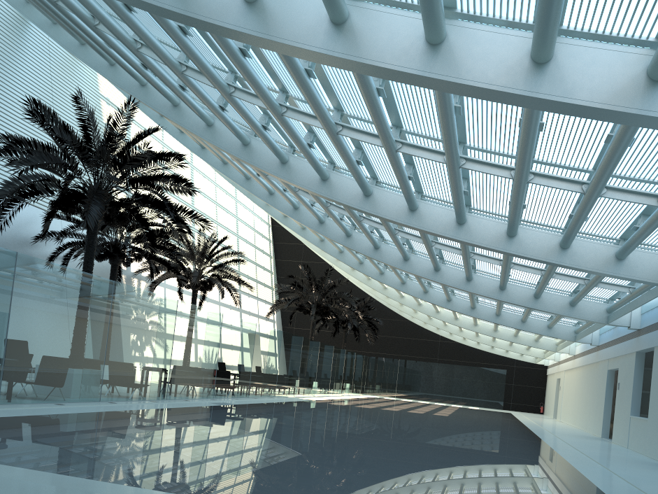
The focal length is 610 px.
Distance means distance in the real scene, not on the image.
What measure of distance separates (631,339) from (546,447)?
16.7ft

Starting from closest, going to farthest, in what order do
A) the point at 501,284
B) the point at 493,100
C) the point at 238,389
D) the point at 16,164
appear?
1. the point at 493,100
2. the point at 16,164
3. the point at 501,284
4. the point at 238,389

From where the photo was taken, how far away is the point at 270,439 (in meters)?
9.63

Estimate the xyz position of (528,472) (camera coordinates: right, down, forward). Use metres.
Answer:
(3.07, 3.42, 8.87)

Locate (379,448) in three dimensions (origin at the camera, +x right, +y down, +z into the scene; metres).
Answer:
(0.87, 3.42, 10.05)

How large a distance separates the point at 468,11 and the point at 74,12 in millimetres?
7352

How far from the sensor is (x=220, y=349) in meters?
18.6

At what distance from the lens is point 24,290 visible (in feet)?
35.5

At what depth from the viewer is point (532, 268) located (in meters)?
14.3

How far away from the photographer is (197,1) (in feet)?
22.0

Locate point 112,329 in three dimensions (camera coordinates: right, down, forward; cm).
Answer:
(-474, 181, 1331)

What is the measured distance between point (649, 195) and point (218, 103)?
751 centimetres

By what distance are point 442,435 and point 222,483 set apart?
9.48m

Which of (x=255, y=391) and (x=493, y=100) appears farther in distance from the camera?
(x=255, y=391)

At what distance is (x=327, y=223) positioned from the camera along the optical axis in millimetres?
18941

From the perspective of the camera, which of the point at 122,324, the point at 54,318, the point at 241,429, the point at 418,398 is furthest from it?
the point at 418,398

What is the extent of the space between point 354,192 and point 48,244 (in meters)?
13.6

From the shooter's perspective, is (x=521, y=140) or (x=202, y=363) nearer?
(x=521, y=140)

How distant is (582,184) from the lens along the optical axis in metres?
8.50

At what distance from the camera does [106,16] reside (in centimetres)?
1001

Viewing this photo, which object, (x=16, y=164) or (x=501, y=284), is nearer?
(x=16, y=164)

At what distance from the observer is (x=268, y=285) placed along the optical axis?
4346cm

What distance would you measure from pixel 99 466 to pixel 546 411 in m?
36.4
